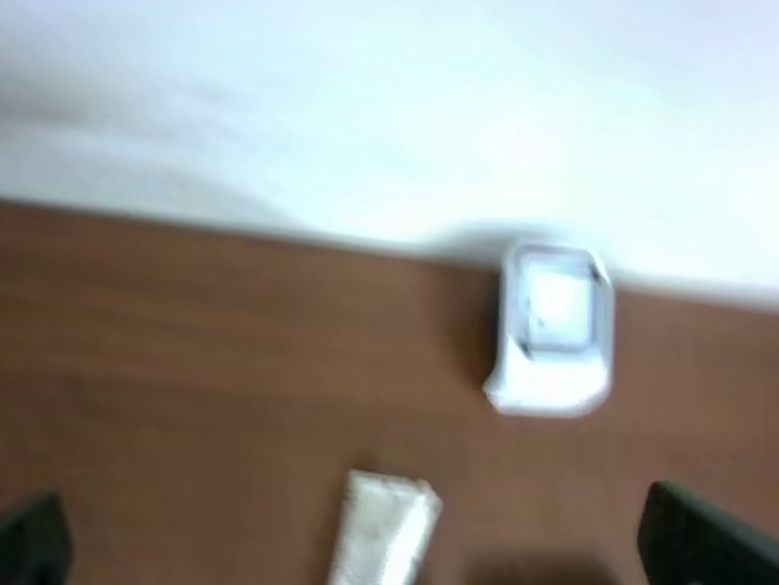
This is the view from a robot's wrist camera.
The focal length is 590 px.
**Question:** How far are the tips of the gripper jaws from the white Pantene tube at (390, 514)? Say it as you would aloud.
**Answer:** fourteen inches

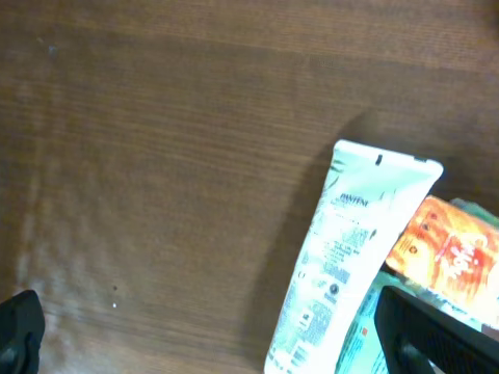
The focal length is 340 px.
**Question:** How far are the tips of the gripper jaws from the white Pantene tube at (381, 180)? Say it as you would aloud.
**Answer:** seven inches

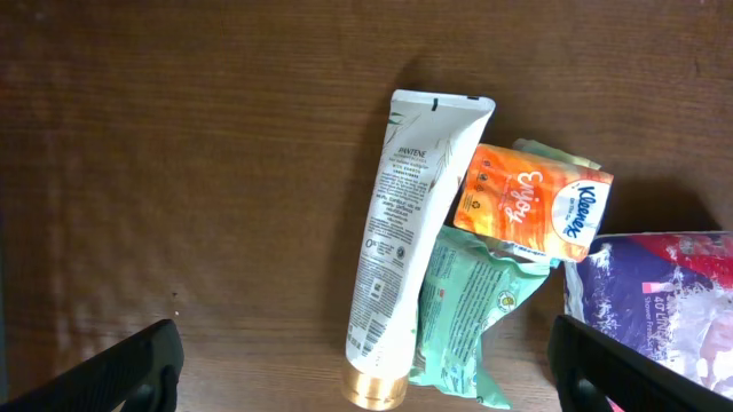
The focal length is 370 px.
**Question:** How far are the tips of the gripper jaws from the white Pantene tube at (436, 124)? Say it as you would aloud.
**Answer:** seven inches

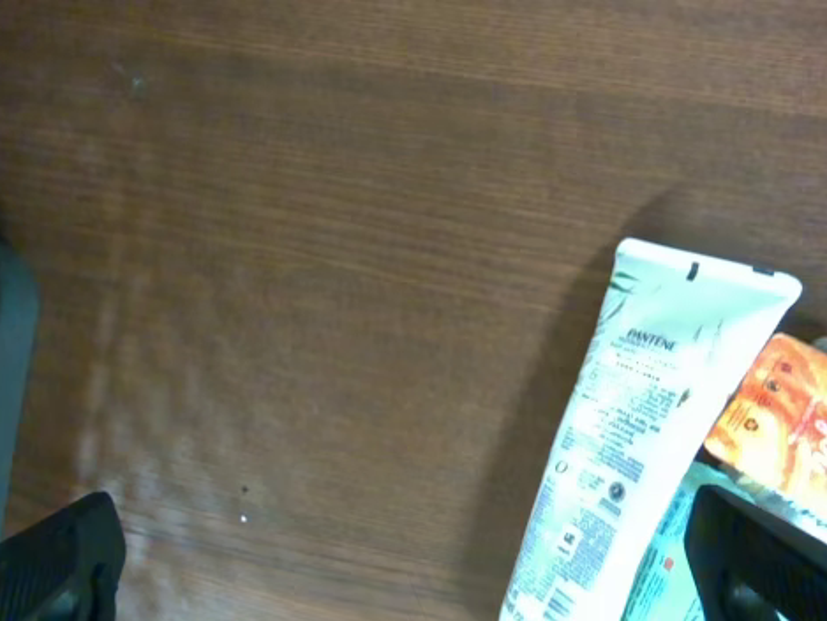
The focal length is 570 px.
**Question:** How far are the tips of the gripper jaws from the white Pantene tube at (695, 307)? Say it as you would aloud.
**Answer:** seven inches

